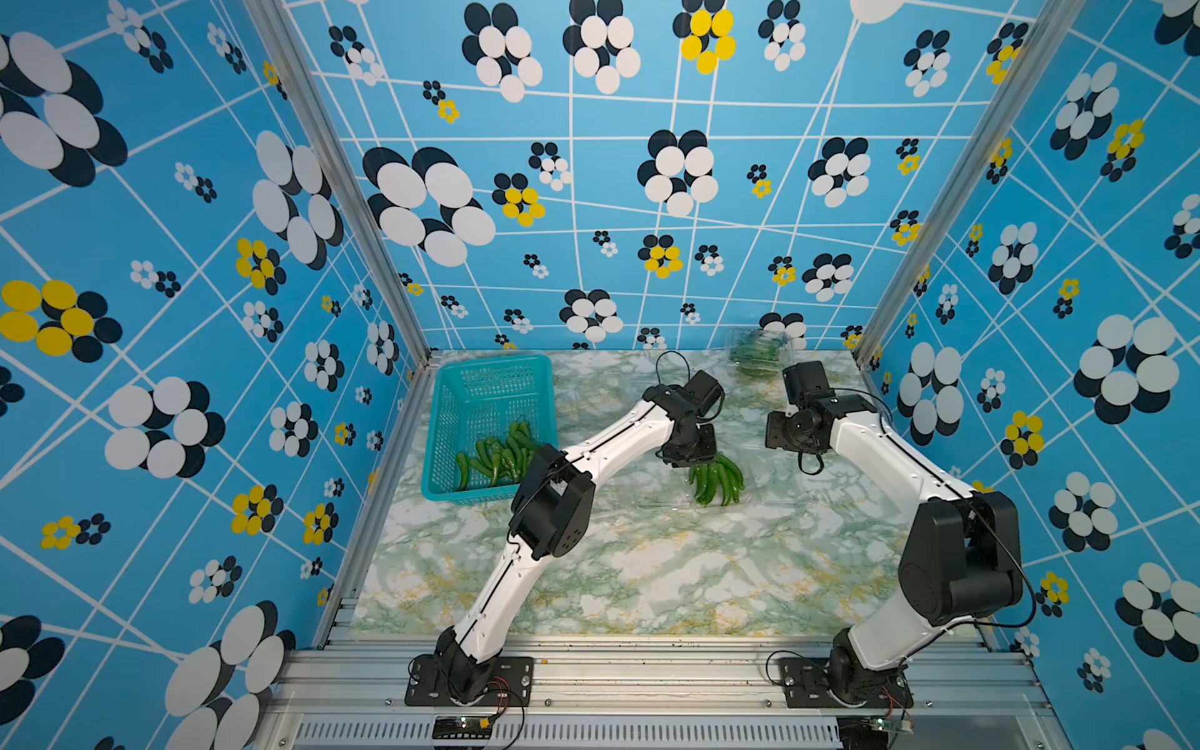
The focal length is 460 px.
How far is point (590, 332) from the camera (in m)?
1.229
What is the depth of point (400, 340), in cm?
117.4
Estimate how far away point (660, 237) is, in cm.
101.7
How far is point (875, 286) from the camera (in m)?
1.108
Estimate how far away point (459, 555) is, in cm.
88.8
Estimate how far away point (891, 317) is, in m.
1.132
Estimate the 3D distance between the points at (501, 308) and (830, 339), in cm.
86.3
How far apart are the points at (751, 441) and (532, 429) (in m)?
0.509
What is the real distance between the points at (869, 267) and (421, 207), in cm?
99.9
